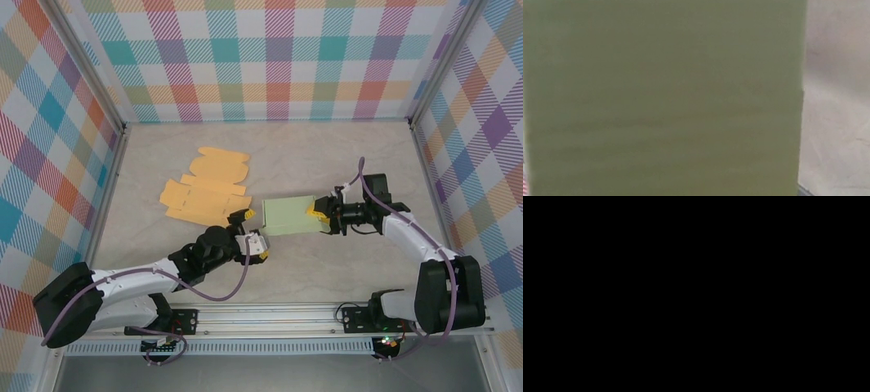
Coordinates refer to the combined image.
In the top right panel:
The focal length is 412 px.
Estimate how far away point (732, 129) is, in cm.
6.3
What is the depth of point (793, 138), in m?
0.067
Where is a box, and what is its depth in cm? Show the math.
Pixel: (662, 138)
Opposite edges: (524, 146), (798, 158)
Size in pixels = √((798 - 524)² + (158 - 146)²) = 274 px
Real size ≈ 4.3 cm
Depth = focal length · real size / size in pixels = 412 · 4.3 / 274 = 6.5 cm
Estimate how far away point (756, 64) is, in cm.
6.3
